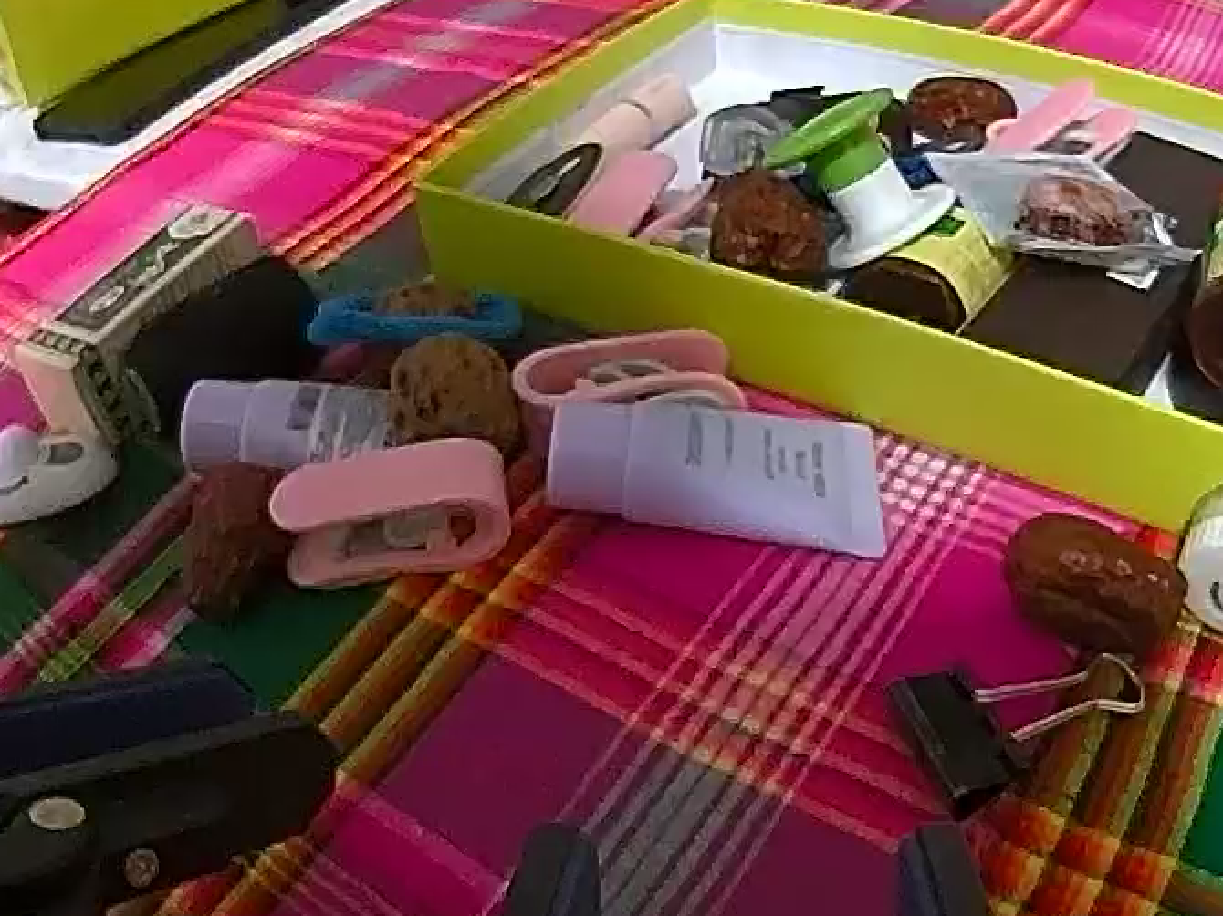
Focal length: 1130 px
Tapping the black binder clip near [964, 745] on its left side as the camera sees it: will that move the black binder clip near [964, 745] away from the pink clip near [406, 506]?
Yes
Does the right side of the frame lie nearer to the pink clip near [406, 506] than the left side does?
No
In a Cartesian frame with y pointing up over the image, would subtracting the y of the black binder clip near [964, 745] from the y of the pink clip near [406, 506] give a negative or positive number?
Positive
